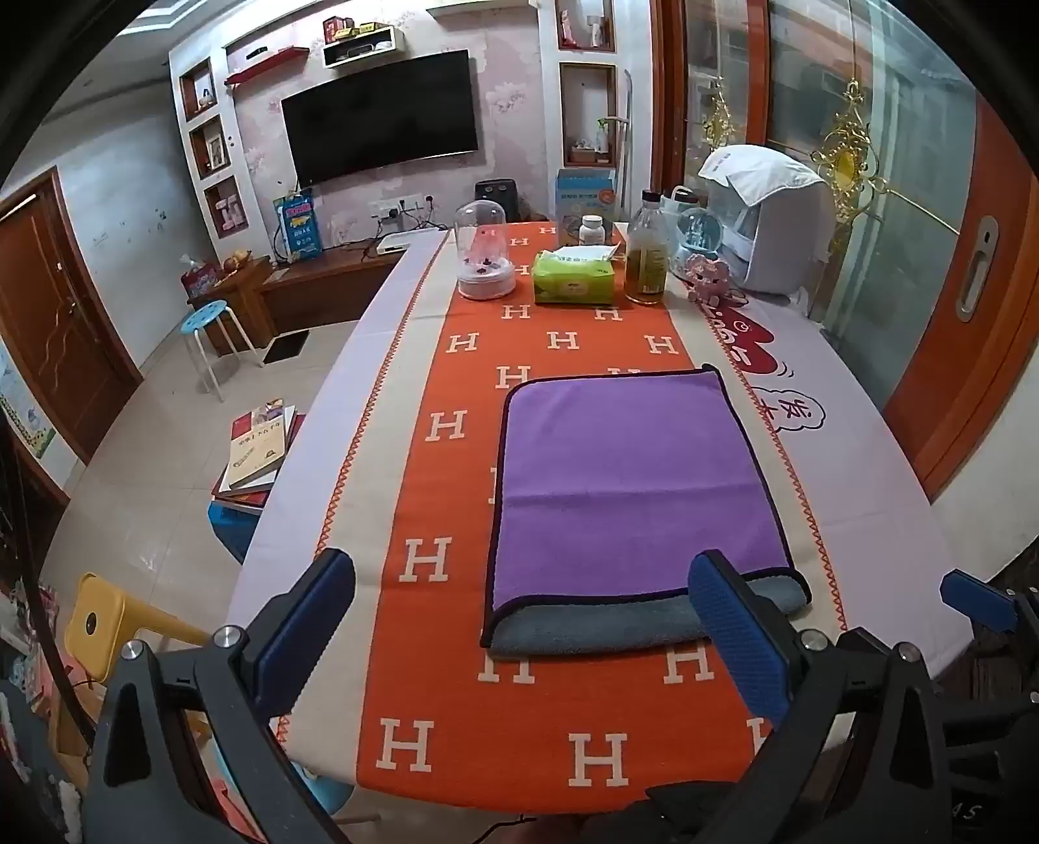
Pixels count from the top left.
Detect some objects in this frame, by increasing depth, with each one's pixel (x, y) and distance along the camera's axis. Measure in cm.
- purple cloth: [610, 487]; 39.5 cm
- glass bottle: [647, 258]; 58.3 cm
- pink plush toy: [710, 280]; 61.9 cm
- green tissue pack: [557, 279]; 61.9 cm
- clear dome container: [486, 271]; 66.4 cm
- book: [263, 482]; 66.9 cm
- book: [252, 502]; 67.5 cm
- white plastic bottle: [591, 232]; 71.3 cm
- blue cardboard box: [580, 192]; 71.5 cm
- book: [260, 451]; 71.6 cm
- blue round stool: [212, 311]; 160.0 cm
- black speaker: [504, 192]; 180.3 cm

